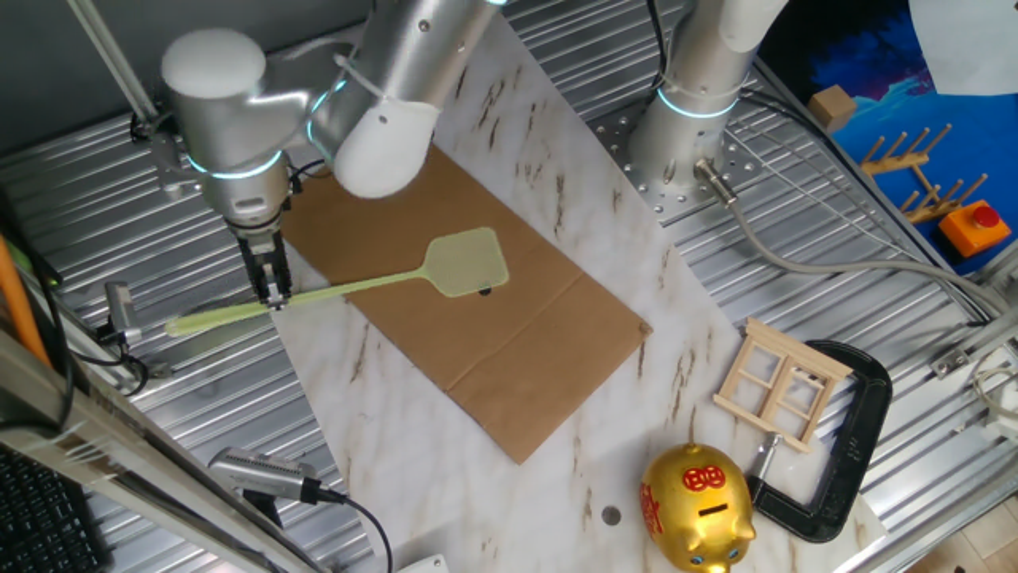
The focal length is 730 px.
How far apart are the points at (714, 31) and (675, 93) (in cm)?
13.0
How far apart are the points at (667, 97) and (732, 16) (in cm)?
19.3
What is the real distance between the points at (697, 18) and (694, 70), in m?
0.077
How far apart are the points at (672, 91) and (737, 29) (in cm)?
15.5
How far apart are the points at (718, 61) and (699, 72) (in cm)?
3.2
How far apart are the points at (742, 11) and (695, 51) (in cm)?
10.1
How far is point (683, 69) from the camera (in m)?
1.018
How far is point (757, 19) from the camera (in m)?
0.921
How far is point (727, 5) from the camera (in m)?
0.887
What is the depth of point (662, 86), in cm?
107.8
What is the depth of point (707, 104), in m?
1.054
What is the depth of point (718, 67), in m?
0.991
